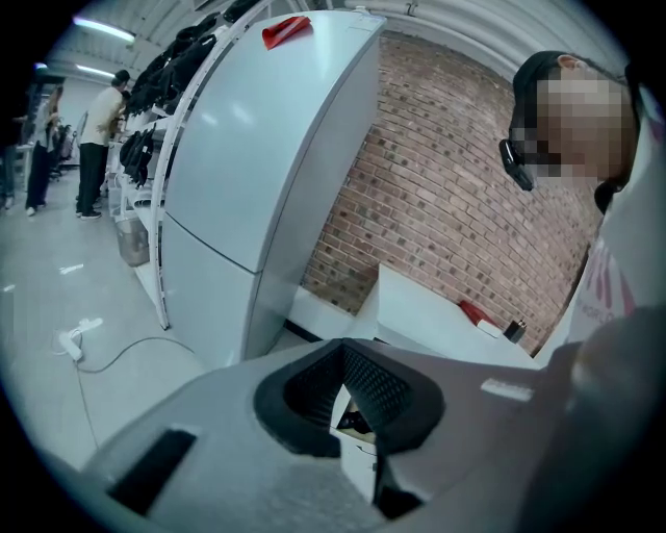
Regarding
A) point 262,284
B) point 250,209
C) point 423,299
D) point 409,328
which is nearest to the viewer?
point 250,209

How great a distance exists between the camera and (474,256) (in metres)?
0.77

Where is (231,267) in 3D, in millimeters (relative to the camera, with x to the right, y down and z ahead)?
(-292, 13, 381)

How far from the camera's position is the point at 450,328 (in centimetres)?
48.0

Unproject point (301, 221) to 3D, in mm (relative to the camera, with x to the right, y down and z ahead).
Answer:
(-126, -141, 518)

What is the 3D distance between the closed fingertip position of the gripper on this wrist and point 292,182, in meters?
0.36

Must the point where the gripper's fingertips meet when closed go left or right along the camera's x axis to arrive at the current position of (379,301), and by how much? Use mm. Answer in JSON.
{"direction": "right", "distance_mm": 113}

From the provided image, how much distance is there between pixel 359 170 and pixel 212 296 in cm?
92.5

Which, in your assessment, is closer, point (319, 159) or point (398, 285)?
point (319, 159)

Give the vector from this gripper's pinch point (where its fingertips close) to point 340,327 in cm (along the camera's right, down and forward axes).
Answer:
(1.0, 39.4, 91.6)

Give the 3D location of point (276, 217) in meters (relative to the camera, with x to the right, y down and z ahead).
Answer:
(-0.147, -0.108, 0.351)

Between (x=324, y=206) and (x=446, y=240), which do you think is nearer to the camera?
(x=324, y=206)

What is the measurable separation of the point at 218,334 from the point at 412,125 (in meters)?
1.41

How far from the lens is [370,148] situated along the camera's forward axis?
0.78 m

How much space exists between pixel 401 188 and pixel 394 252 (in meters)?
0.36

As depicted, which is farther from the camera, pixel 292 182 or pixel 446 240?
pixel 446 240

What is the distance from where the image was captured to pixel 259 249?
35.6 centimetres

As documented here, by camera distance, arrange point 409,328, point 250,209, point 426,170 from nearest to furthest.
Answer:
point 250,209 → point 409,328 → point 426,170

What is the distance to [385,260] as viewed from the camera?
0.90m

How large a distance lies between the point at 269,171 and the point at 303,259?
1.743 feet

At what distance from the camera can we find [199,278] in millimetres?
419

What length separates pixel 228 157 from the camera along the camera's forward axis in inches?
12.16

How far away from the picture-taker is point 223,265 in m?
0.39

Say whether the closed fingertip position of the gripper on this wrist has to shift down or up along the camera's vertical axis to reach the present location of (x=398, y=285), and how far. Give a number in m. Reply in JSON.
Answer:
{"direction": "down", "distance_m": 0.052}

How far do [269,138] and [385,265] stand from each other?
2.697 feet

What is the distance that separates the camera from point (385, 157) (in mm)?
776

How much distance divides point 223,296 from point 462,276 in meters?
1.19
